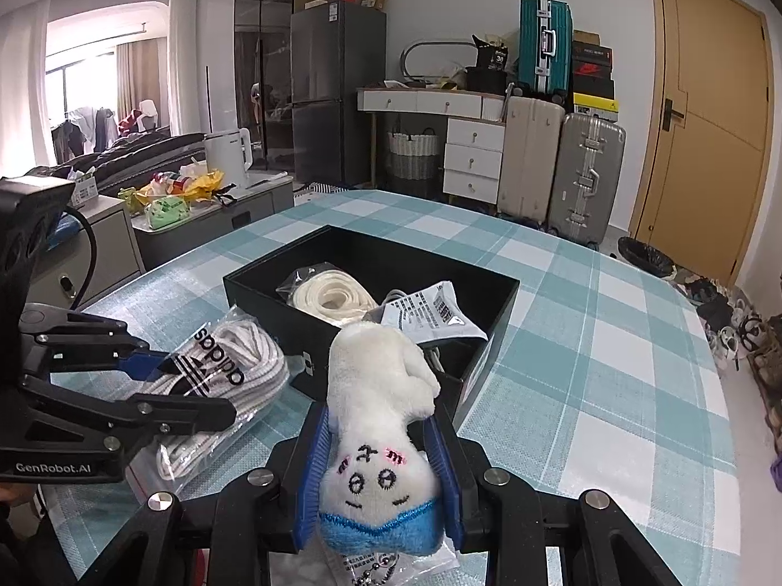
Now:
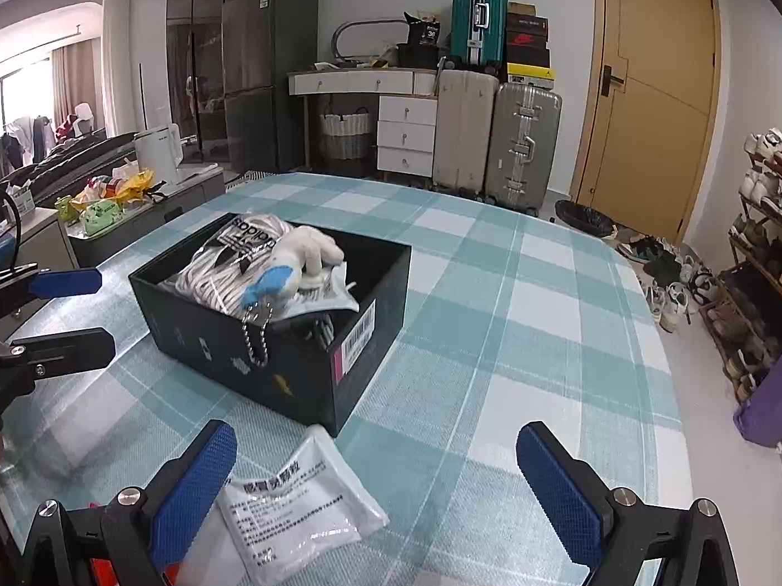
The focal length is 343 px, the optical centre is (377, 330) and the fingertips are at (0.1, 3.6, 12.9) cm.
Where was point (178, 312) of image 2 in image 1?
[285, 322]
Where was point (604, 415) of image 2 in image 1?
[674, 456]
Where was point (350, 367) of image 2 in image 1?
[468, 395]
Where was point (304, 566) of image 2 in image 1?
out of view
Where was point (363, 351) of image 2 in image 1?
[477, 380]
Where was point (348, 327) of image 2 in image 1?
[476, 356]
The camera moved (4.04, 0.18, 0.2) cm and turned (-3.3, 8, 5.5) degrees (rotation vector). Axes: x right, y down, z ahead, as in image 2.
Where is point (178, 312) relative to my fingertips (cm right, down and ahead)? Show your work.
In image 1: (285, 322)
Lens distortion: too large to triangulate
Estimated depth ≈ 19.0 cm
Right of the camera ≈ -12.6 cm
Down from the camera ≈ -1.1 cm
Offset = (right, down, depth) − fingertips = (-12.6, -1.1, 19.0) − (0.1, 3.6, 12.9) = (-12.7, -4.7, 6.1) cm
Between the fingers? no
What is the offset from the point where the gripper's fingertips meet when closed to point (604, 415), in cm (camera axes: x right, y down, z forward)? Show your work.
In image 1: (674, 456)
Lens distortion: too large to triangulate
Estimated depth ≈ 21.1 cm
Right of the camera ≈ 17.2 cm
Down from the camera ≈ 6.4 cm
Offset = (right, down, depth) − fingertips = (17.2, 6.4, 21.1) − (0.1, 3.6, 12.9) = (17.1, 2.8, 8.2) cm
Between the fingers? no
